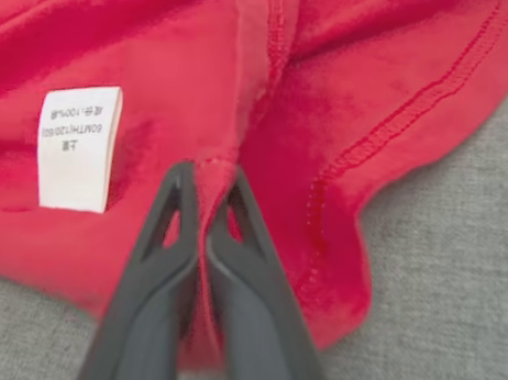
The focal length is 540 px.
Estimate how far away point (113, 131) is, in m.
0.159
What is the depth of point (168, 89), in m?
0.187
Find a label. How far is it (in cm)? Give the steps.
Pixel: (80, 113)
Endpoints: (70, 208), (83, 88)
Apparent size = sqrt((83 - 70)^2 + (208 - 88)^2) = 121 px
Real size: about 3.6 cm
Depth = focal length * real size / apparent size = 540 * 3.6 / 121 = 16.1 cm
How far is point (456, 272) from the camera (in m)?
0.115
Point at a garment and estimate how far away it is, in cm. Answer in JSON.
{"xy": [300, 6], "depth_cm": 18.5}
